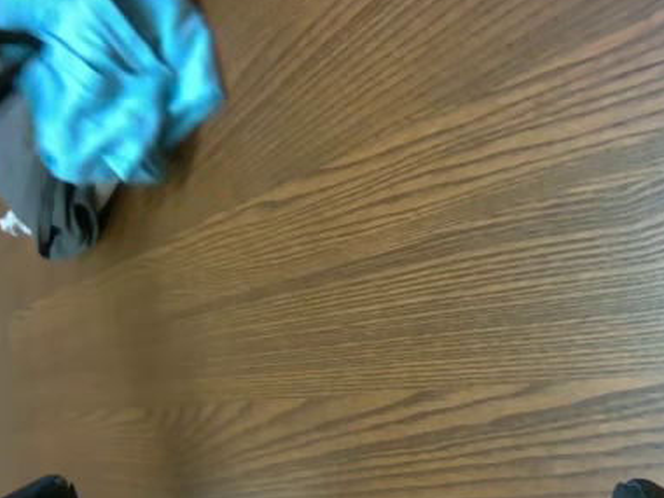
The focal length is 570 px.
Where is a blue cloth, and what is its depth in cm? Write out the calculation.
Pixel: (121, 86)
Endpoints: (20, 86), (221, 86)
Apparent span = 221 - 20 = 201 px
Real span ~ 16.6 cm
Distance from the camera = focal length * real span / apparent span = 570 * 16.6 / 201 = 47.1 cm
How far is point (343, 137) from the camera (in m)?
0.39
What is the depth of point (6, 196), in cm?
68.6
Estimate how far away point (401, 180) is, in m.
0.36
